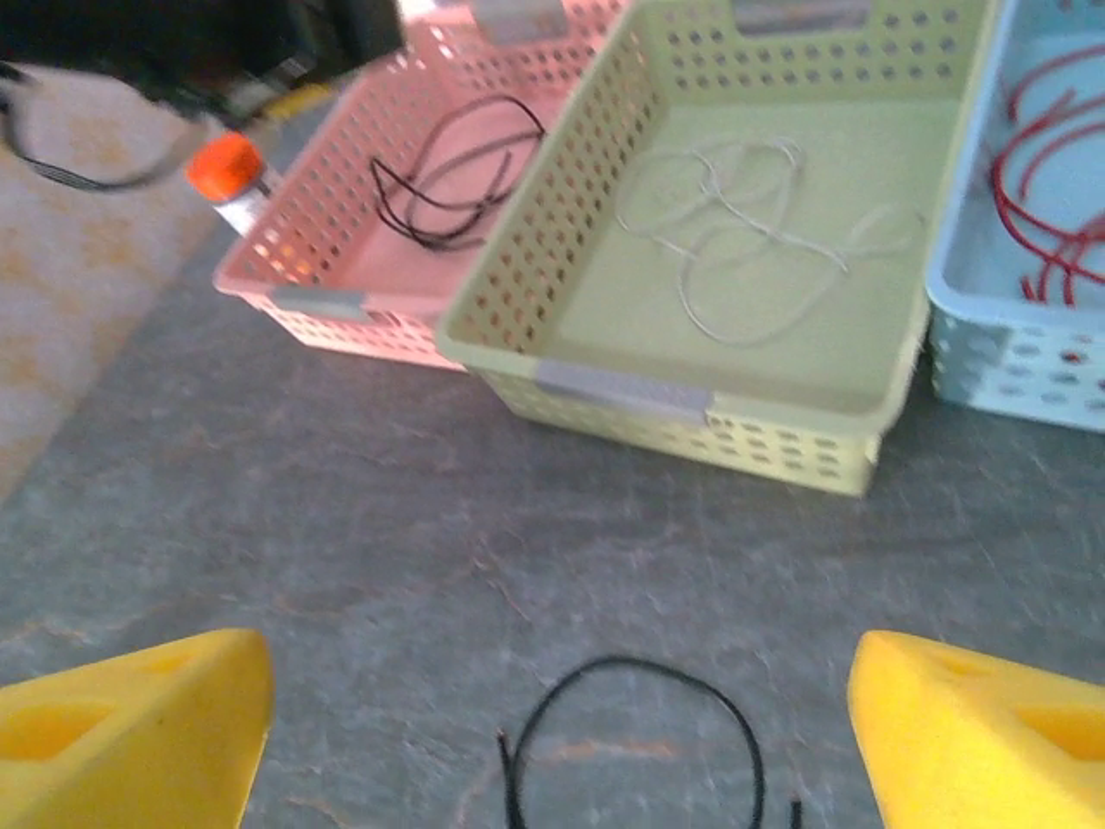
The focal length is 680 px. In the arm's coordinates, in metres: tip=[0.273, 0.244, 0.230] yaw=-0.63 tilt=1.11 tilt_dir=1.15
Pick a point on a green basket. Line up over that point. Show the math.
Green basket: at (631, 392)
Going straight down, the gripper lands at: (771, 802)
Offset right in the image: about -0.020 m
Offset up in the image: about 0.138 m
Image right, in the arm's axes = (cos(yaw), sin(yaw)) = (cos(-0.63), sin(-0.63)) = (0.808, -0.589)
Image up, in the arm's axes = (-sin(yaw), cos(yaw)) = (0.589, 0.808)
Move = offset right * image right + offset up * image up = -0.020 * (0.808, -0.589) + 0.138 * (0.589, 0.808) = (0.065, 0.123) m
Goal = tip + move = (0.273, 0.244) + (0.065, 0.123) = (0.338, 0.367) m
Length of the move = sqrt(0.065^2 + 0.123^2) = 0.139 m
Lined up to begin with (within 0.02 m)? 0.139 >= 0.02, so no
